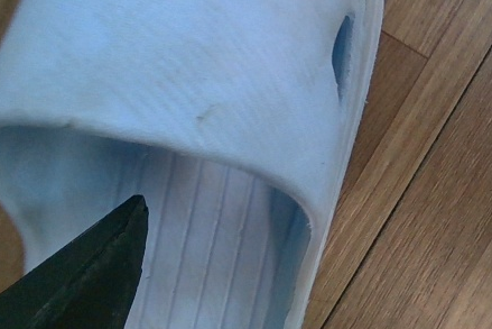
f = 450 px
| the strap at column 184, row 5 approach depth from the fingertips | 1 cm |
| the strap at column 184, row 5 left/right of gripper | Left |
